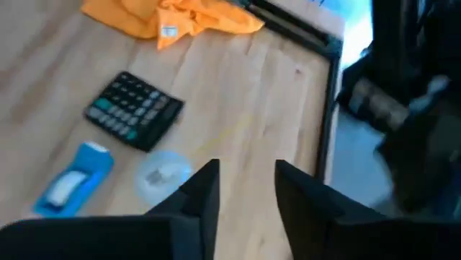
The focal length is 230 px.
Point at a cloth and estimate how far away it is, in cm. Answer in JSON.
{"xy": [166, 19], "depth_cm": 47.2}
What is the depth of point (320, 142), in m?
0.557
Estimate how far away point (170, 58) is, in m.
0.503
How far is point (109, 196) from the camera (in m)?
0.392
